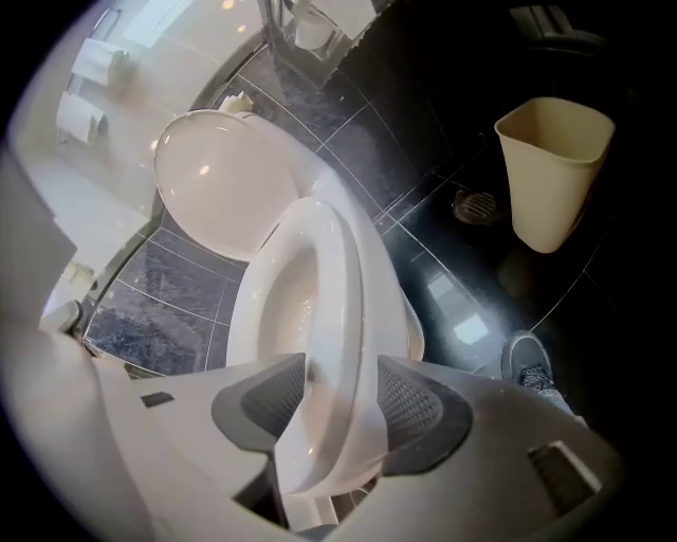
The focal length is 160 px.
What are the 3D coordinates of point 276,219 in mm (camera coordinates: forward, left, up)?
(380, 160, 147)

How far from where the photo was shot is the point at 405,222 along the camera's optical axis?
2.072ft

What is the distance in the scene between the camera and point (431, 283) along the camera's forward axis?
1.565 feet

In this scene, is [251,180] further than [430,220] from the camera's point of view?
No

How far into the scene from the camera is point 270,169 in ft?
1.02

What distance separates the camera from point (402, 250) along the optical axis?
23.55 inches

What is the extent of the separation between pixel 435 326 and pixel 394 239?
38.1 cm

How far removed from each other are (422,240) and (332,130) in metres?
0.52

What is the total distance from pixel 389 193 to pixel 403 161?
0.15 meters

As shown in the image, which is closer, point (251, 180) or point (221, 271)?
point (251, 180)

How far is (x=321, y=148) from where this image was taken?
1.609ft

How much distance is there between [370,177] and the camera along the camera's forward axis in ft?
1.98

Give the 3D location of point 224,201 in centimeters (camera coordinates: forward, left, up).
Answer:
(33.9, 29.7, 19.6)

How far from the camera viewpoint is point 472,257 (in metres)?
0.40

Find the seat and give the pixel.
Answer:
(339, 276)

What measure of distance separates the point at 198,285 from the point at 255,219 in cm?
43.7

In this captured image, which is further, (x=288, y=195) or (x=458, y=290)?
(x=458, y=290)

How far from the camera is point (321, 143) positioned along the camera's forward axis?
18.76 inches
